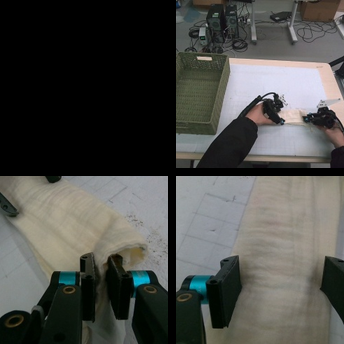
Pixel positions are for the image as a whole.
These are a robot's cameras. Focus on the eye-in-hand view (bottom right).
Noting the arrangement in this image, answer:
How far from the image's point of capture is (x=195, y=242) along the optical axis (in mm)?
117

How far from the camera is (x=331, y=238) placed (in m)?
0.114

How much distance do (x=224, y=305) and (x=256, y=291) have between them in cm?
2.7

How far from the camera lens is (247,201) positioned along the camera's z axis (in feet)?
0.425

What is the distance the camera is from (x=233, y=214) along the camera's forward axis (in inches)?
4.94

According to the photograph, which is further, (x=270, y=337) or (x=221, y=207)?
(x=221, y=207)

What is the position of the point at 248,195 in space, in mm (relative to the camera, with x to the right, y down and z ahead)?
(-10, -56, 132)

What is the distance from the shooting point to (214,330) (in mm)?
86

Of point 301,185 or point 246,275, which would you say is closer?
point 246,275

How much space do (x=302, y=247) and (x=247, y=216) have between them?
0.053 metres

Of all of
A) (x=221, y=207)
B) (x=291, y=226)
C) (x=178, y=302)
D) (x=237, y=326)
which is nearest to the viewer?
(x=178, y=302)

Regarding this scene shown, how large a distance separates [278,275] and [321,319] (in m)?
0.047

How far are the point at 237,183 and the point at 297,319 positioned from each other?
120mm

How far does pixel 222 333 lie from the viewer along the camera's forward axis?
85 millimetres

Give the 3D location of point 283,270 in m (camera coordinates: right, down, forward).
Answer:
(0.015, 0.006, 0.093)

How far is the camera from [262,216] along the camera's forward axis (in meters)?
0.114

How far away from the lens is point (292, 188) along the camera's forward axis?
0.438ft
